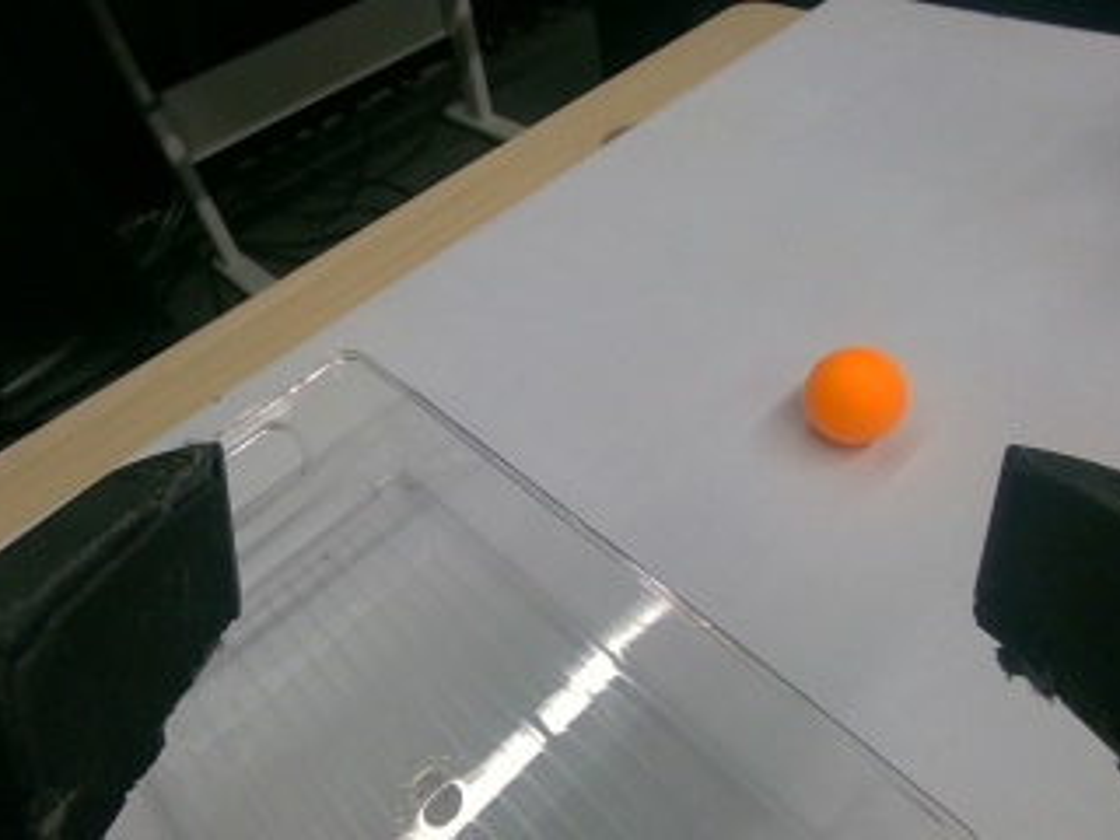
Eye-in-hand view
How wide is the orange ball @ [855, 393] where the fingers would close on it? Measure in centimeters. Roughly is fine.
~4 centimeters
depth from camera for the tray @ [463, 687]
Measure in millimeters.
~285 millimeters
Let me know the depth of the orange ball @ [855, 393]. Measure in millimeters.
~305 millimeters
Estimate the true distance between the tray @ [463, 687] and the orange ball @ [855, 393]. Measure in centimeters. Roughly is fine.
~19 centimeters
